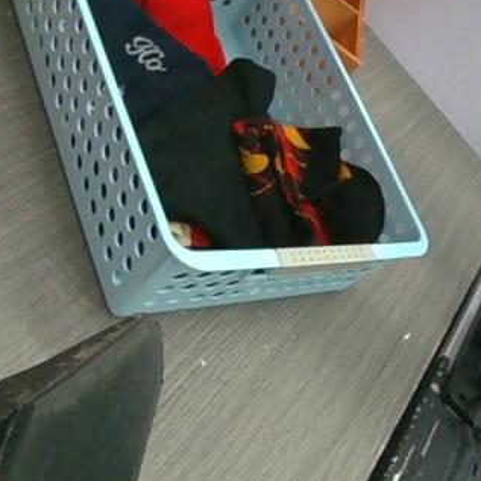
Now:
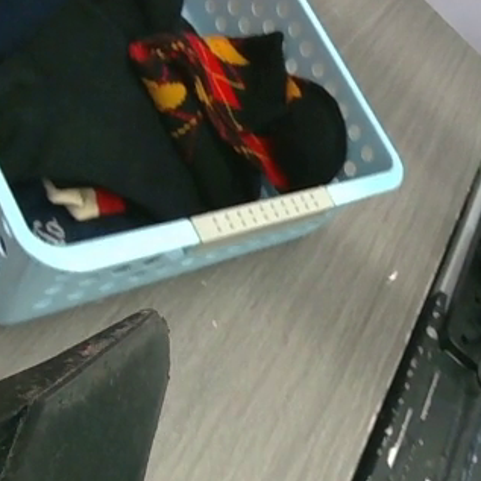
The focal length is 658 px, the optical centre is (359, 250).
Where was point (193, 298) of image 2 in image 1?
[252, 323]
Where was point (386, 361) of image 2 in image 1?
[396, 403]
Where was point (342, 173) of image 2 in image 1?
[378, 240]
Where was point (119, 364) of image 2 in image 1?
on the gripper
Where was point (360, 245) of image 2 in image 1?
[383, 306]
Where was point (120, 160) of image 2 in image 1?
[216, 205]
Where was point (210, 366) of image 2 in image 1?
[259, 378]
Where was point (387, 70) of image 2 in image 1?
[413, 172]
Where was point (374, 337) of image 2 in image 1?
[387, 382]
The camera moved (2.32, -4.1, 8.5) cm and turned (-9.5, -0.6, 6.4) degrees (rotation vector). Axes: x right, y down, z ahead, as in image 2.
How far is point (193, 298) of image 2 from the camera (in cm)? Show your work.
Match in image 1: (252, 323)
Lens distortion: small
Corrected for the turn = (252, 323) rotated by (9.5, 0.6, -6.4) degrees = (262, 225)
Shift in y = 225 - 298 = -73 px
Pixels from centre = 225 - 250 = -25 px
Depth = (focal length * move down - pixels from centre * move ahead) / shift = (658 * (-4.1) - (-25) * 8.5) / (-73) = (-2697.8 - (-212.5)) / (-73) = -2485.3 / (-73) = 34.0 cm
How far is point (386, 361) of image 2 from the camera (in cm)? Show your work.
Match in image 1: (396, 403)
Lens distortion: small
Corrected for the turn = (396, 403) rotated by (9.5, 0.6, -6.4) degrees = (412, 286)
Shift in y = 286 - 361 = -75 px
Pixels from centre = 286 - 250 = 36 px
Depth = (focal length * move down - pixels from centre * move ahead) / shift = (658 * (-4.1) - 36 * 8.5) / (-75) = (-2697.8 - 306) / (-75) = -3003.8 / (-75) = 40.1 cm
